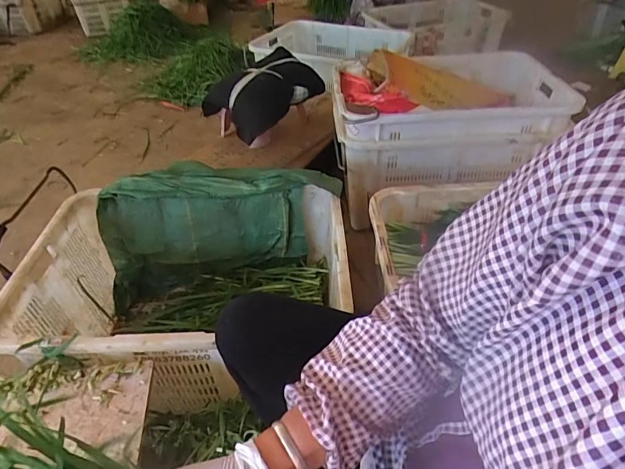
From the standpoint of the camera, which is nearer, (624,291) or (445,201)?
(624,291)

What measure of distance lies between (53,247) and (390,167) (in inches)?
36.04

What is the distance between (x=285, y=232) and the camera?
1.101 metres

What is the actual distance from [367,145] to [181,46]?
127.6 cm

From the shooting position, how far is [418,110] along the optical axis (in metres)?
1.162

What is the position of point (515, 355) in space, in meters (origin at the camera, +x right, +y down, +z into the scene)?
(0.142, 0.085, 0.296)

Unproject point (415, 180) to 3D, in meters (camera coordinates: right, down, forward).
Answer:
(0.326, -0.170, 1.338)

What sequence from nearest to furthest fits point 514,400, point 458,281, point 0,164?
point 514,400
point 458,281
point 0,164

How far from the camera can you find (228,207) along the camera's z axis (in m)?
1.023

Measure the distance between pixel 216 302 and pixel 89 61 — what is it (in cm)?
179.0

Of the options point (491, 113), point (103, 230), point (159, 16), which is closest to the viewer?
point (103, 230)

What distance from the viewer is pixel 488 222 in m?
0.361

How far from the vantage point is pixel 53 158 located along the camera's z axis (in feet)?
5.208

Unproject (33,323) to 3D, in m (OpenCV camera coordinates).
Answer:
(-0.554, 0.177, 0.822)

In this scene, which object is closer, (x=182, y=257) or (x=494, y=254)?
(x=494, y=254)

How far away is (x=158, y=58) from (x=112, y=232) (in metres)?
1.434

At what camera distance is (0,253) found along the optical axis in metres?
1.311

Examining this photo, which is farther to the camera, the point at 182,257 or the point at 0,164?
the point at 0,164

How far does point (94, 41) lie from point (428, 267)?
2495 mm

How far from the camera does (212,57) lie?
5.946 ft

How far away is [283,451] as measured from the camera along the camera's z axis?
0.393 m

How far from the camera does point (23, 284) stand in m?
0.815

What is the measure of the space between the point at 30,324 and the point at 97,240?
0.295 meters
